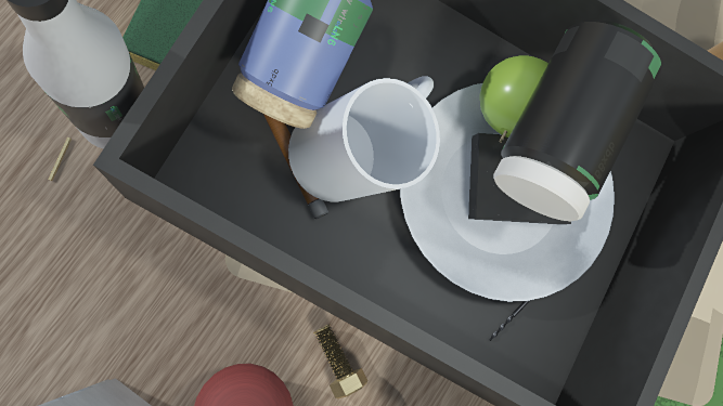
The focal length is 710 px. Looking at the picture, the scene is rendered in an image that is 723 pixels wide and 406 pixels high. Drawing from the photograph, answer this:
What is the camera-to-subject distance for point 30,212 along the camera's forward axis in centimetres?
55.2

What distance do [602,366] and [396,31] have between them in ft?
1.072

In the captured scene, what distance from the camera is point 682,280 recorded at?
1.659ft

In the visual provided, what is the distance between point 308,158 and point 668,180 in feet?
1.044

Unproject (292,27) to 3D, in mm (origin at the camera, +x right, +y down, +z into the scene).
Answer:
(-47, -118, 477)

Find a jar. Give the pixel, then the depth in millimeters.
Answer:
(300,43), 478 millimeters

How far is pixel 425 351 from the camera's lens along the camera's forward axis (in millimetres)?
460

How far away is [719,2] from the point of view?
2.237 feet

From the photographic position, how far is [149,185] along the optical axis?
17.75 inches

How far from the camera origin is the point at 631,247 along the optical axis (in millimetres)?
612

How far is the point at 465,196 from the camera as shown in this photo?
1.973 ft

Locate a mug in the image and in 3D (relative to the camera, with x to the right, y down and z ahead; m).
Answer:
(376, 141), at (0.013, -0.051, 0.586)

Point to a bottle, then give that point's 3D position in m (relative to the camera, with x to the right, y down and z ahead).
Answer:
(69,47), at (-0.164, -0.088, 0.400)

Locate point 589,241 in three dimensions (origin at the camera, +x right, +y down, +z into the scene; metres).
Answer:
(0.192, 0.033, 0.595)

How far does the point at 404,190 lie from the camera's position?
1.881 feet
